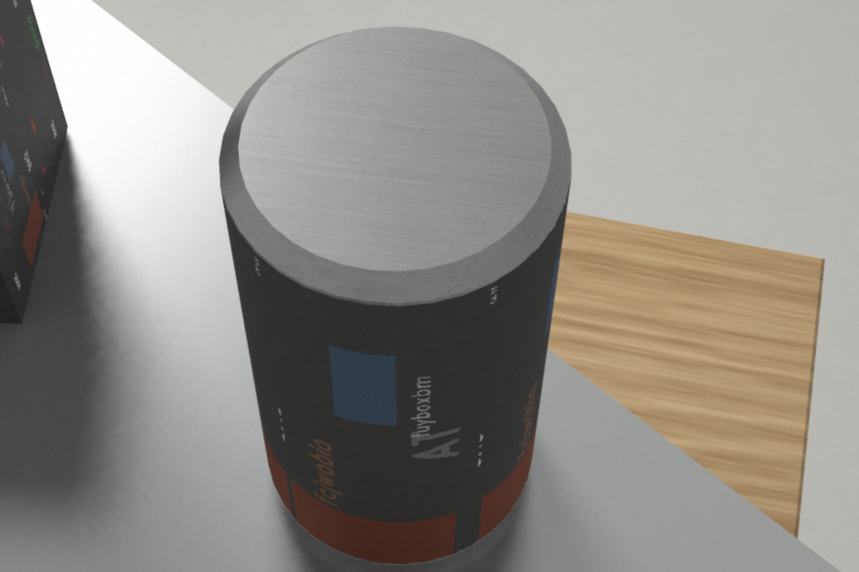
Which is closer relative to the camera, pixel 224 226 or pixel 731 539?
pixel 731 539

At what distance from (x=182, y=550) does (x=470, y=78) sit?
0.478 feet

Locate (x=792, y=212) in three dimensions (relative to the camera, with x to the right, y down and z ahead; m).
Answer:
(0.444, -0.090, 1.866)

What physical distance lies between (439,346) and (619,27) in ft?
5.93

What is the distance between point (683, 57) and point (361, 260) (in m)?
1.80

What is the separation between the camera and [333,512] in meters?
0.34

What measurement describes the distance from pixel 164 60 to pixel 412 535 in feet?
0.59

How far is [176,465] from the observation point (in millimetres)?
381

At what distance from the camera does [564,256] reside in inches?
29.99

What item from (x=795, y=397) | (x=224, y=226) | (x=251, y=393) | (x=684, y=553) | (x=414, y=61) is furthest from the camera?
(x=795, y=397)

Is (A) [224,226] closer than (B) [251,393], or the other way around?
(B) [251,393]

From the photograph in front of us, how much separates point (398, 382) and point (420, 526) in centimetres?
6.6

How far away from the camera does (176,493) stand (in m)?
0.38

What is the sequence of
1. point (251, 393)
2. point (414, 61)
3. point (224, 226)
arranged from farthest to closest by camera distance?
point (224, 226) > point (251, 393) > point (414, 61)

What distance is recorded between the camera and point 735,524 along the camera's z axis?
373 mm

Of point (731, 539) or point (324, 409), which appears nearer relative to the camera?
point (324, 409)

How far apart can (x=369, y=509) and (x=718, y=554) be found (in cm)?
9.0

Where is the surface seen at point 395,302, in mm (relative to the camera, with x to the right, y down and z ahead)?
(-6, 3, 267)

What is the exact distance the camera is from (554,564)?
0.37m

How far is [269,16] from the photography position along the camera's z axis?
6.694ft

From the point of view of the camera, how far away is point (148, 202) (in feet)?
1.40

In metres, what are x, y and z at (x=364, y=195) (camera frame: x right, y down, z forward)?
(-0.012, -0.016, 0.275)

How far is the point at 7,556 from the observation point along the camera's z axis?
367mm
